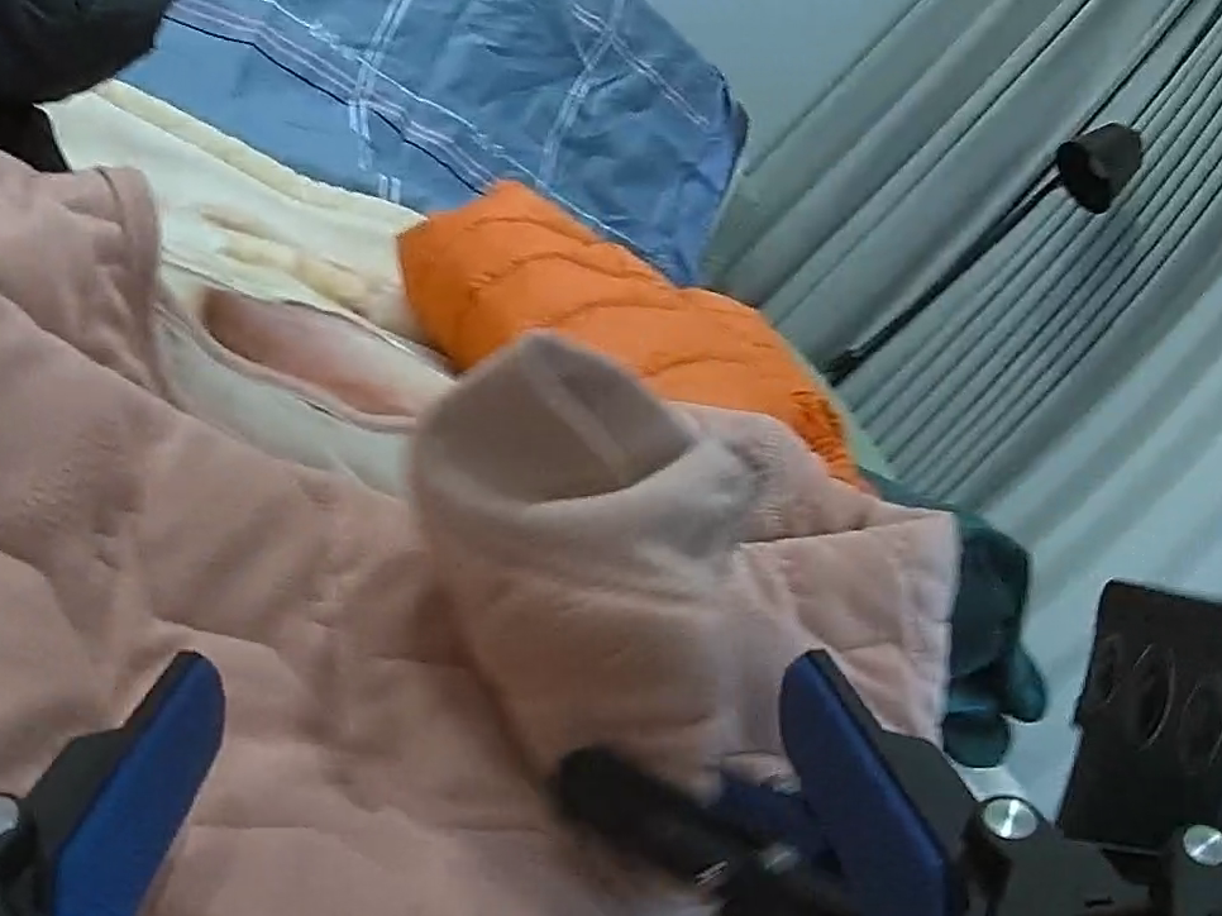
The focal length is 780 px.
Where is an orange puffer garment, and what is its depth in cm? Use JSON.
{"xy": [500, 268], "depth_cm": 46.2}
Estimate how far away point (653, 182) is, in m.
1.173
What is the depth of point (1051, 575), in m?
1.022
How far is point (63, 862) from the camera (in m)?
0.067
